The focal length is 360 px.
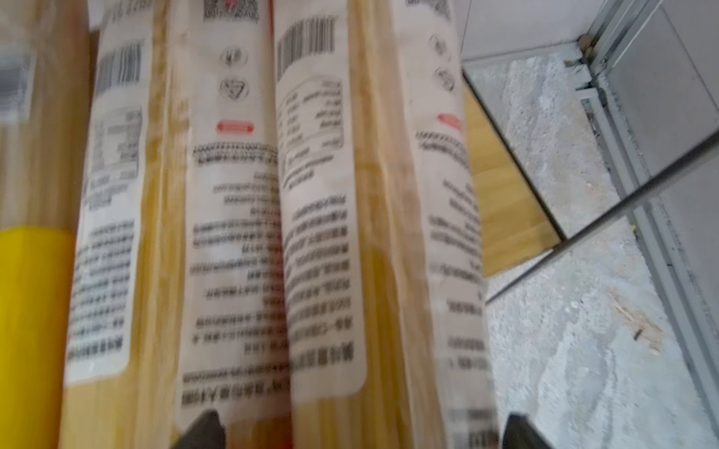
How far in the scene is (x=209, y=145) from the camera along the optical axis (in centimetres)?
13.9

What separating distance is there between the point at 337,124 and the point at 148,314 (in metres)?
0.08

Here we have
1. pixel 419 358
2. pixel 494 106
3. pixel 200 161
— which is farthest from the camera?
pixel 494 106

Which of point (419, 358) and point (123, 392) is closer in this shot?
point (419, 358)

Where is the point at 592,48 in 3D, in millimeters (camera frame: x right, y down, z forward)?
(259, -182, 391)

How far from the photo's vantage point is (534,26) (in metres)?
0.38

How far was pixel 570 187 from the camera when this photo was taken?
0.33m

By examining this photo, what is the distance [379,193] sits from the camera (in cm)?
10.6

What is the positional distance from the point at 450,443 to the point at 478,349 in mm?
24

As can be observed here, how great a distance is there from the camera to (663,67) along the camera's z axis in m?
0.34

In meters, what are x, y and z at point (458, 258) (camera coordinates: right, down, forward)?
(0.029, 0.009, 0.105)

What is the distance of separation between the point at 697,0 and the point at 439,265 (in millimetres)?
376

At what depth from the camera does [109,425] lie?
0.11 m

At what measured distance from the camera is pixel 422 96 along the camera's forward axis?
0.13 m

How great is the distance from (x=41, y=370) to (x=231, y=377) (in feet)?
0.25

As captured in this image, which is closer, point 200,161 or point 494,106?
point 200,161

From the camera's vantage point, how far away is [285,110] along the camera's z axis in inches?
5.32

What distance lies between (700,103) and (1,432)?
1.578ft

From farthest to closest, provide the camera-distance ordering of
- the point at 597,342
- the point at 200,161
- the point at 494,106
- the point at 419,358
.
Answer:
the point at 494,106 → the point at 597,342 → the point at 200,161 → the point at 419,358

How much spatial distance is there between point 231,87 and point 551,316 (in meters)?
0.29

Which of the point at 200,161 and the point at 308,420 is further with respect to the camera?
the point at 200,161

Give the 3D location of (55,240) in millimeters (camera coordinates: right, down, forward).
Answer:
(-119, 6, 146)

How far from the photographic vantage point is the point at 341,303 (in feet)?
0.32
